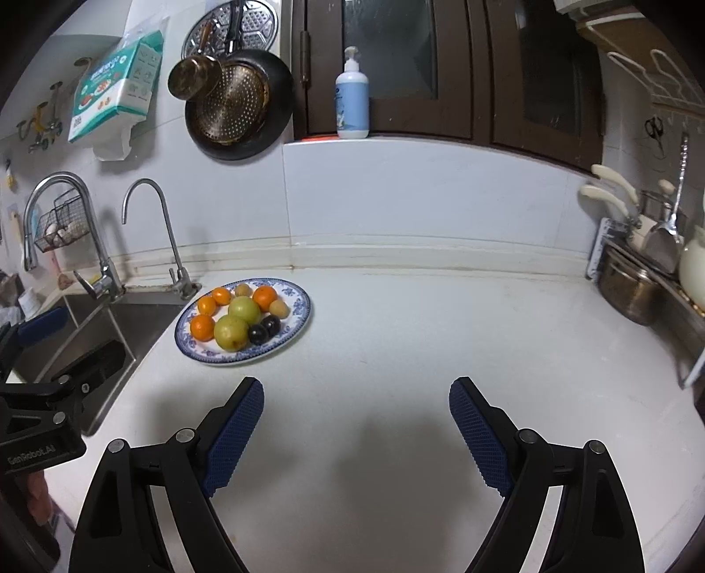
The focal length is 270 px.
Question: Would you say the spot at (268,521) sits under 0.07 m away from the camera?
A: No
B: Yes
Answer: A

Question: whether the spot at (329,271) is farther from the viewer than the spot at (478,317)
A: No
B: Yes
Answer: B

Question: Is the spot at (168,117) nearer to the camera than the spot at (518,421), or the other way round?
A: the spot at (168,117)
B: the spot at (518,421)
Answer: B

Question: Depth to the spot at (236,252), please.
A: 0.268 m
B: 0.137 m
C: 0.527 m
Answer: C

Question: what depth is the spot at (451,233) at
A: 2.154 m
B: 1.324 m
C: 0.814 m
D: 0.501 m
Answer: D

